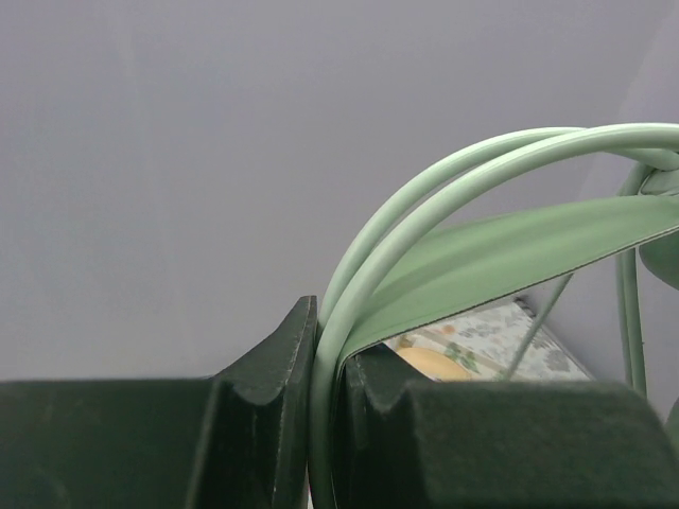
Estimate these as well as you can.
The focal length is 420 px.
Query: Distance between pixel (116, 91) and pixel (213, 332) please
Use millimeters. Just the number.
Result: 441
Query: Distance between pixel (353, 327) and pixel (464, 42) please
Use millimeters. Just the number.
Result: 639
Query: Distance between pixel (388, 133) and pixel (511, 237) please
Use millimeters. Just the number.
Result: 578
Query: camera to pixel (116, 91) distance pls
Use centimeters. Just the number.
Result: 49.5
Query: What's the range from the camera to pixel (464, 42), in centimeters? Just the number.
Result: 61.1
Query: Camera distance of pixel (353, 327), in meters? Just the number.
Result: 0.103
